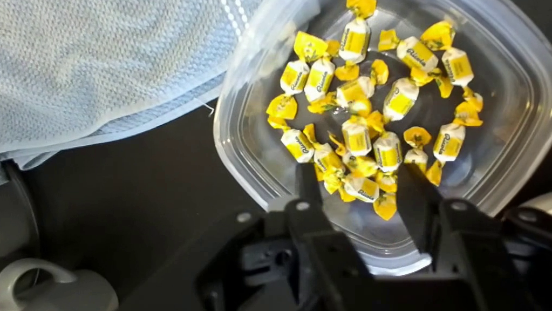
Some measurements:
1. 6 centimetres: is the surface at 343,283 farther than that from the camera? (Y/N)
Y
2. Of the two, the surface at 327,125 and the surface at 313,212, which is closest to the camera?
When the surface at 327,125 and the surface at 313,212 are compared by distance to the camera, the closer is the surface at 313,212.
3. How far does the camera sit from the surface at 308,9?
Looking through the camera, the surface at 308,9 is about 24.4 centimetres away.
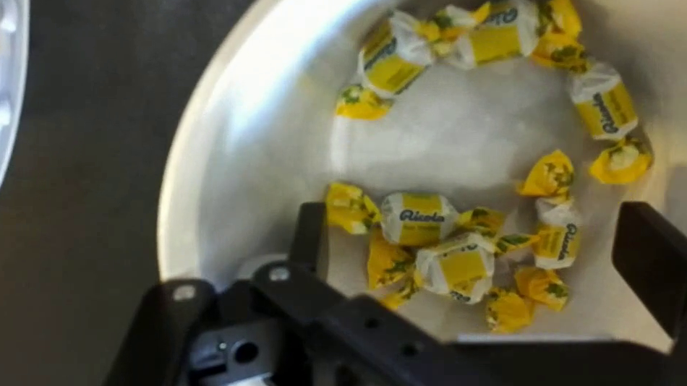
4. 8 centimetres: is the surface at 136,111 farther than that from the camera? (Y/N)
Y
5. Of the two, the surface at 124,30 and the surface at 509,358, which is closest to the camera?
When the surface at 124,30 and the surface at 509,358 are compared by distance to the camera, the closer is the surface at 509,358.
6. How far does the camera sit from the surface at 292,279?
Looking through the camera, the surface at 292,279 is about 11.5 centimetres away.
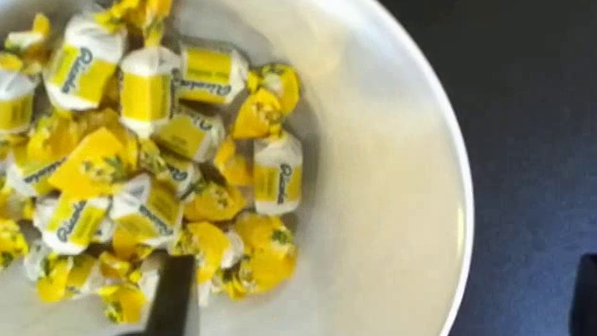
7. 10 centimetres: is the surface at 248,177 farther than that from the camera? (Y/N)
Y
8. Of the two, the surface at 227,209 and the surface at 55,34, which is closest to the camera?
When the surface at 227,209 and the surface at 55,34 are compared by distance to the camera, the closer is the surface at 55,34.
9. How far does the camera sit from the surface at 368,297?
Looking through the camera, the surface at 368,297 is about 20.0 centimetres away.
